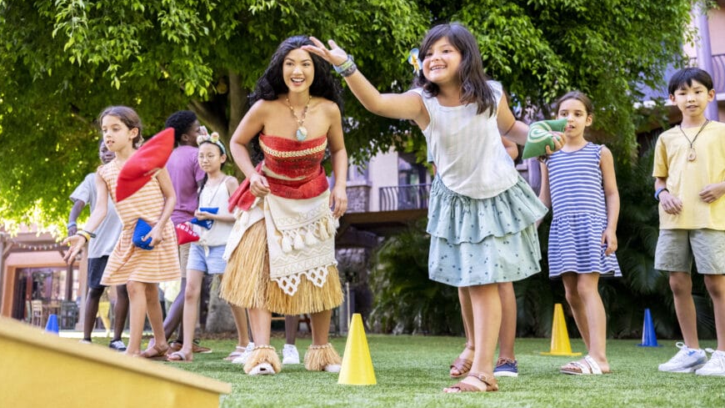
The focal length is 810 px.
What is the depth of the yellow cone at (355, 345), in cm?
381.2
